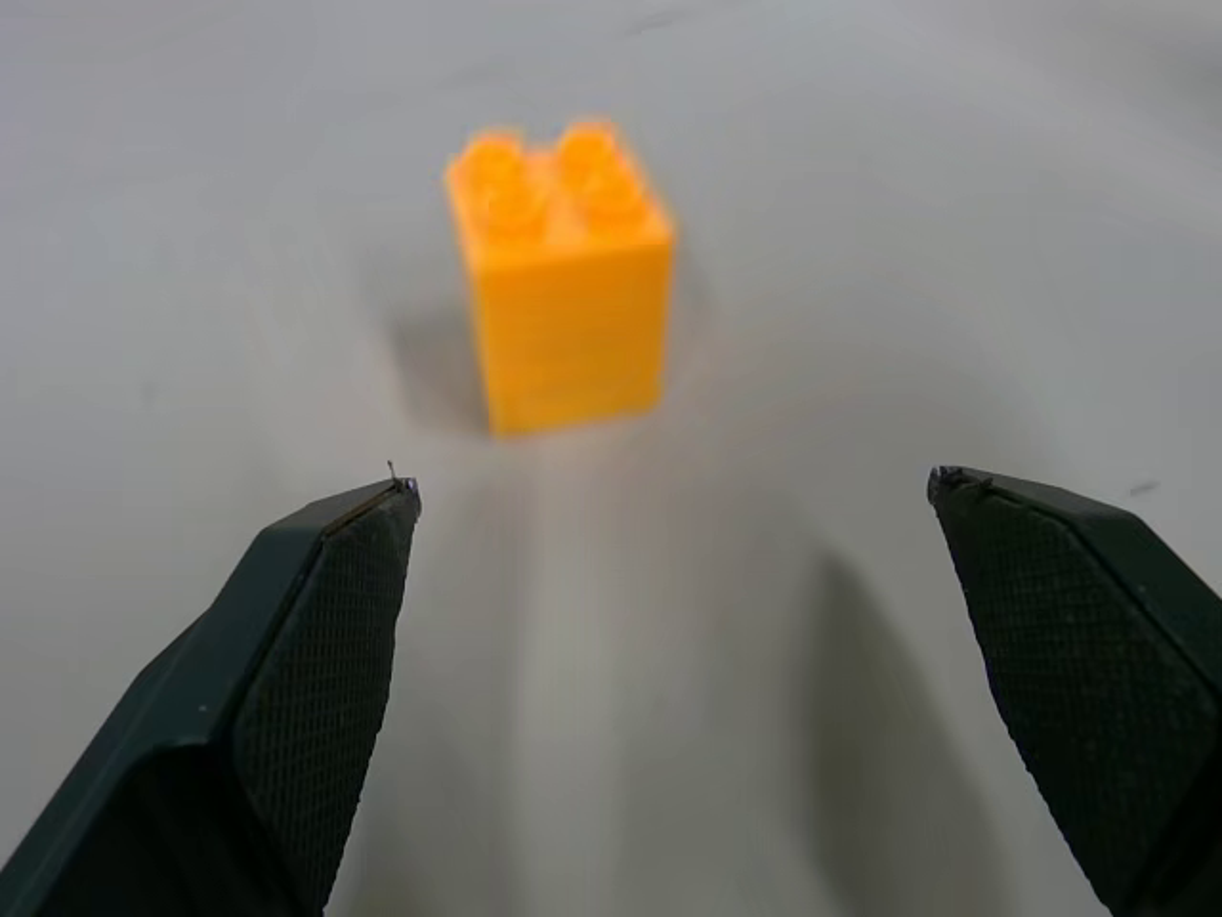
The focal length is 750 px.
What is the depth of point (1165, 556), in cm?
6.8
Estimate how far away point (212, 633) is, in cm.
6.3
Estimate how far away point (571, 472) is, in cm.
13.3
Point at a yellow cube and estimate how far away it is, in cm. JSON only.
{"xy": [566, 234], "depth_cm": 11.4}
